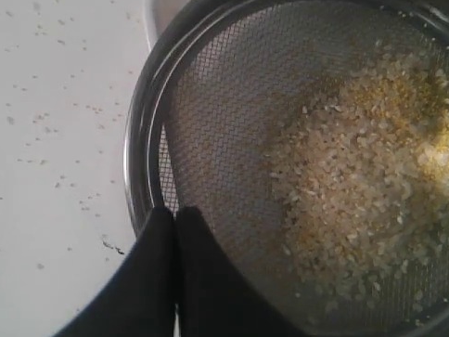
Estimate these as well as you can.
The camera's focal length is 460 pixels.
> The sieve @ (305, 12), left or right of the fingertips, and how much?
Just about 7.8 centimeters to the right.
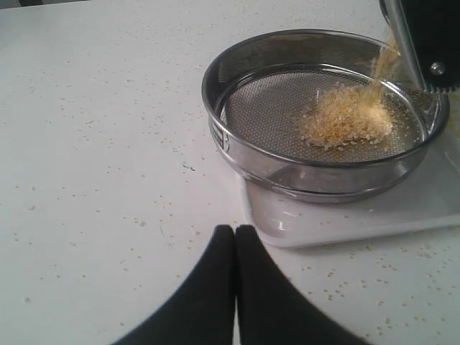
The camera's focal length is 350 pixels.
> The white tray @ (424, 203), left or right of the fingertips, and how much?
Just about 15.3 centimeters to the right.
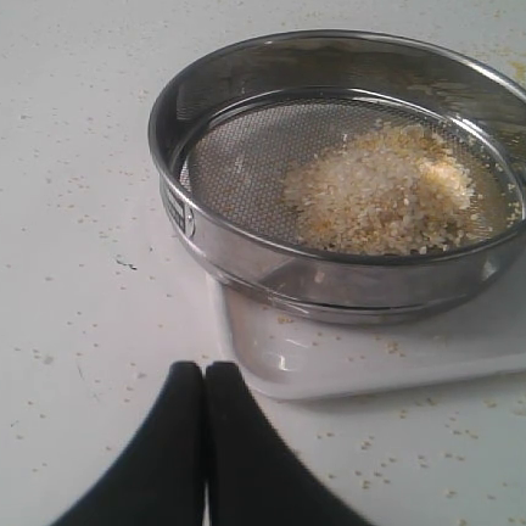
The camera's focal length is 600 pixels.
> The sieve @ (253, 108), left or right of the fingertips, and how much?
Just about 3.7 centimeters to the right.
